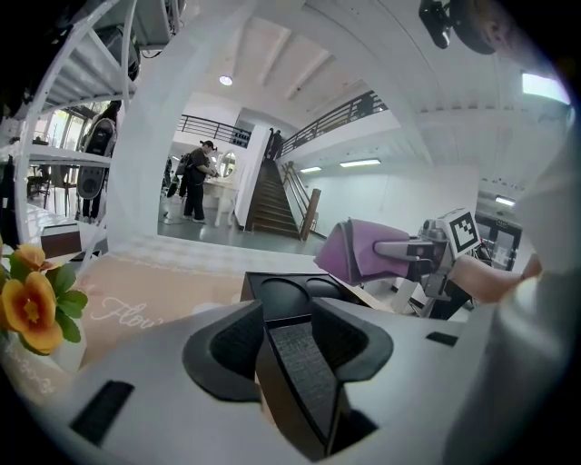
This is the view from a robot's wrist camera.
> Checking: how far is the point at <279, 114> from my camera right now, in m?
4.5 metres
> What's the camera's distance to the point at <379, 156>, in m?
2.7 metres
> If I'm looking through this camera, how far away is the point at <269, 109>, in m?
4.3 metres
> Work out how far the point at <395, 159> is from the camera's viewpoint. Measure in m.
2.5 metres
> I need to know which of the point at <349, 222> and the point at <252, 313> is farther from the camera.
the point at <349, 222>
